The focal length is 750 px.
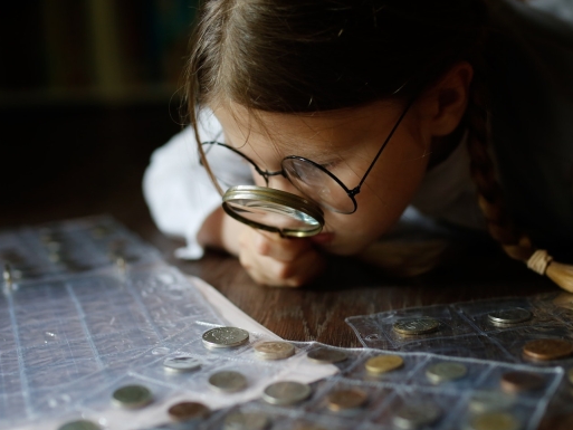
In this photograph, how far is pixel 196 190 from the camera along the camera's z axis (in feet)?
3.68

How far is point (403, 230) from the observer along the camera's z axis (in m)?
1.06

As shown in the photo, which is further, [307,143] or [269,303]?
[269,303]

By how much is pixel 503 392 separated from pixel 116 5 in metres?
2.58

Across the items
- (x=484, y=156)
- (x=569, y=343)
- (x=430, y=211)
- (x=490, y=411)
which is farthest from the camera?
(x=430, y=211)

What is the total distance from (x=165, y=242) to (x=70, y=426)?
2.12 ft

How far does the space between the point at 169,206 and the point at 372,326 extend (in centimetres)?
53

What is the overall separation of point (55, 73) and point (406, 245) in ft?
7.89

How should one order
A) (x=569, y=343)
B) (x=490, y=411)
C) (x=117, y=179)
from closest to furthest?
1. (x=490, y=411)
2. (x=569, y=343)
3. (x=117, y=179)

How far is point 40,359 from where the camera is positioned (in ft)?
2.15

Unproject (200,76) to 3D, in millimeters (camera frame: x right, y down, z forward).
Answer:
(-85, -136, 736)

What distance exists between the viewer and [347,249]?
85 centimetres

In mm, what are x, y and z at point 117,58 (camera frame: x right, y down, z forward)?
(-655, -607, 2904)

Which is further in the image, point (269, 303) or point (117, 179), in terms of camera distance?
point (117, 179)

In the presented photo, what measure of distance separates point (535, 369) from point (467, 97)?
33cm

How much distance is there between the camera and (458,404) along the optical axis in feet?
1.69

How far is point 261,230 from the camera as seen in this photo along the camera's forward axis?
2.66 ft

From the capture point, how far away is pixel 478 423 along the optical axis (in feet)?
1.57

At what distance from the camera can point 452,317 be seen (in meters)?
0.71

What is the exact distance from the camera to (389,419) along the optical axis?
19.9 inches

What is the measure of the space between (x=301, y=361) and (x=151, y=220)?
75cm

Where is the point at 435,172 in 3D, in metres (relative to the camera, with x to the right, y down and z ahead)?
(0.18, -0.05, 0.90)
